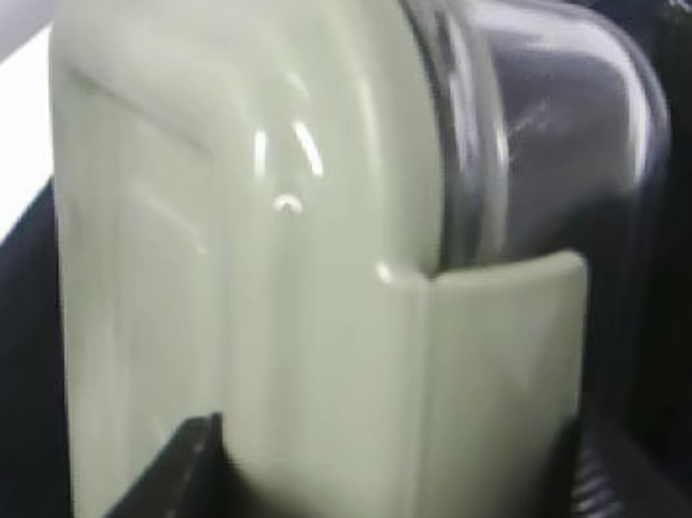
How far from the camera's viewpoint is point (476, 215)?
0.099m

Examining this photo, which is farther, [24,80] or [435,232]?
[24,80]

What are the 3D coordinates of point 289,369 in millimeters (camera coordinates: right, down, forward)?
(-6, 12, 101)

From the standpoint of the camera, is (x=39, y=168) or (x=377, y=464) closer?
(x=377, y=464)

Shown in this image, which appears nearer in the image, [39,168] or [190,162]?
[190,162]

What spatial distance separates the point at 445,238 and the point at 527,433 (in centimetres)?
2.3

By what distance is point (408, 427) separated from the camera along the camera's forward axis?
0.095 m

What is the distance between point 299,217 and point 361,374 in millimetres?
18

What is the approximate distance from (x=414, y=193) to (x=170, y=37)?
0.128ft

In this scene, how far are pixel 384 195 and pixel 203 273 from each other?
30mm

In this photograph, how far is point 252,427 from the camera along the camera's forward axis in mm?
106

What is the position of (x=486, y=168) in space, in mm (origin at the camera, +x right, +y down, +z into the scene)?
(15, -10, 100)

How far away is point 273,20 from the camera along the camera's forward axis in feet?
0.343

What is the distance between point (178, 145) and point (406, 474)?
0.049m

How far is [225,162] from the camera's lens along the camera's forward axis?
105 millimetres

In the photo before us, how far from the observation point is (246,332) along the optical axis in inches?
4.14

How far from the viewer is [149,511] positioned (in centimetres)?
9.3

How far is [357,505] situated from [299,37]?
4.9 centimetres

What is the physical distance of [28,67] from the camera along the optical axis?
23.46 inches

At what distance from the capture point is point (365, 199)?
95 mm

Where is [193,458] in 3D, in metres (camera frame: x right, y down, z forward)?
(-0.016, 0.021, 0.102)
